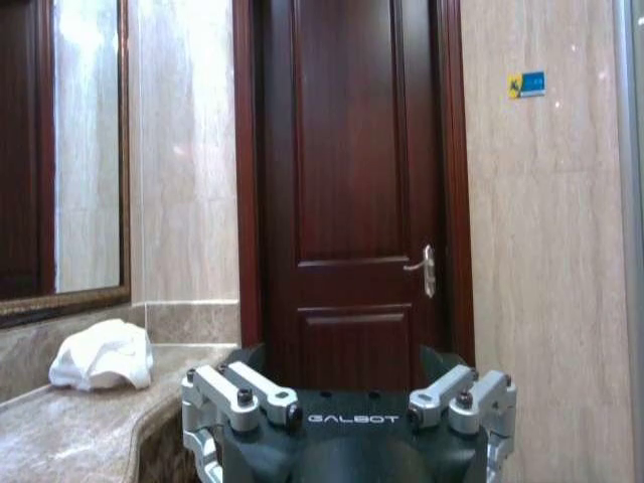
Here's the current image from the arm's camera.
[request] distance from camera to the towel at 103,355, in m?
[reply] 0.781 meters
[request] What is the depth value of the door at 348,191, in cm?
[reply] 128.0 centimeters
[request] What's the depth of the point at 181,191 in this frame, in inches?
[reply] 49.1 inches
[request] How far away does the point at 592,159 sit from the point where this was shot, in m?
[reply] 1.115 meters
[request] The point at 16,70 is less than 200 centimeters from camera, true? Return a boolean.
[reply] True
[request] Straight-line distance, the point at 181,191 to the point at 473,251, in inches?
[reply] 42.6 inches
